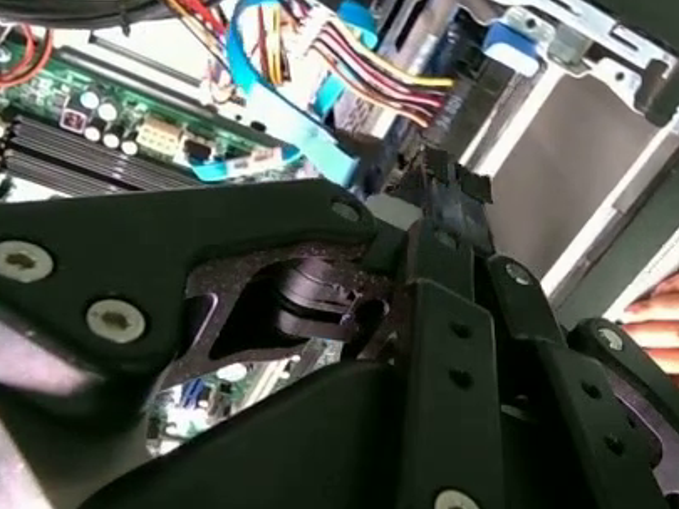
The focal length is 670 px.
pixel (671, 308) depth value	45 cm
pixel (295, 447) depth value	7 cm
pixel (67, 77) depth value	34 cm
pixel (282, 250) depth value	10 cm
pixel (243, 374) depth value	47 cm
